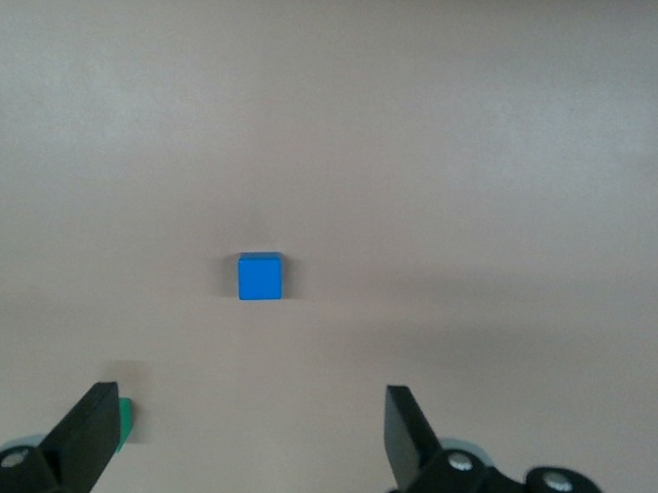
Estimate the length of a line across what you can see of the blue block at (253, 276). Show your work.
Actual size ≈ 5.2 cm
Edges: (237, 276), (282, 276)
Size in pixels = 282 - 237 = 45 px
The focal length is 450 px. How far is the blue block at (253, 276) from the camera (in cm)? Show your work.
Distance from the camera = focal length × actual size / size in pixels = 450 × 5.2 / 45 = 52.0 cm
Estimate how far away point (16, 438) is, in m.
0.61
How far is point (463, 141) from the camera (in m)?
0.56
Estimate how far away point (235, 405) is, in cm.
61.2
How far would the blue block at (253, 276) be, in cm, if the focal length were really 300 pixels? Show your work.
Distance from the camera = focal length × actual size / size in pixels = 300 × 5.2 / 45 = 34.7 cm
